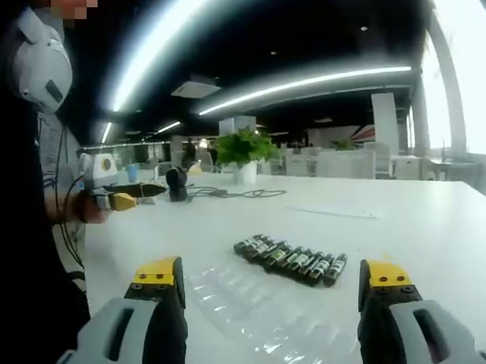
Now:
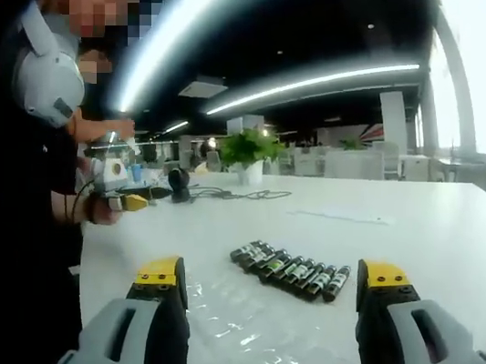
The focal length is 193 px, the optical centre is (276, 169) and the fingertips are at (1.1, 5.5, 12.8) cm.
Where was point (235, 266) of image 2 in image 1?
[239, 257]
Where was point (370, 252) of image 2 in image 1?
[366, 245]
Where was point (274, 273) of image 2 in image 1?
[278, 262]
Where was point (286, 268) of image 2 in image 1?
[288, 257]
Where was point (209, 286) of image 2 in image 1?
[216, 276]
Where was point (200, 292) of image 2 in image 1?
[208, 283]
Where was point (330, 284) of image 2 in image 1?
[330, 269]
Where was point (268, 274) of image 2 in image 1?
[272, 262]
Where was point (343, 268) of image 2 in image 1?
[341, 256]
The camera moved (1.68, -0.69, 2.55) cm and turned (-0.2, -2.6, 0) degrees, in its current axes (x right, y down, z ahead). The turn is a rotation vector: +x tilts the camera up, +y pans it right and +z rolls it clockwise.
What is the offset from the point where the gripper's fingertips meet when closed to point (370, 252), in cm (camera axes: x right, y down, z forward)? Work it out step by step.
Match in image 1: (366, 245)
Lens distortion: too large to triangulate
Depth ≈ 28.9 cm
Right of the camera ≈ 16.6 cm
Down from the camera ≈ 14.6 cm
Offset = (right, down, depth) − fingertips = (16.6, 14.6, 28.9) − (1.1, 5.5, 12.8) = (15.5, 9.1, 16.1) cm
Would the fingertips close on that exact spot? no
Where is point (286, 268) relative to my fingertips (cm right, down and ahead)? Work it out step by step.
Match in image 1: (288, 257)
Lens distortion: significant, but it mostly cancels in the depth
Without the rotation = (288, 257) rotated by (0.2, 2.6, 0) degrees = (297, 257)
Parallax in x = 297 − 286 = 11 px
Pixels from centre = 297 − 276 = 21 px
Depth = (focal length × move right − pixels from centre × move ahead) ÷ parallax = (193 × 1.68 − 21 × 2.55) ÷ 11 = (324.24 − 53.55) ÷ 11 = 270.69 ÷ 11 = 24.6 cm
Right of the camera ≈ 1.4 cm
Down from the camera ≈ 14.0 cm
Offset = (right, down, depth) − fingertips = (1.4, 14.0, 24.6) − (1.1, 5.5, 12.8) = (0.3, 8.5, 11.8) cm
Would the fingertips close on that exact spot? no
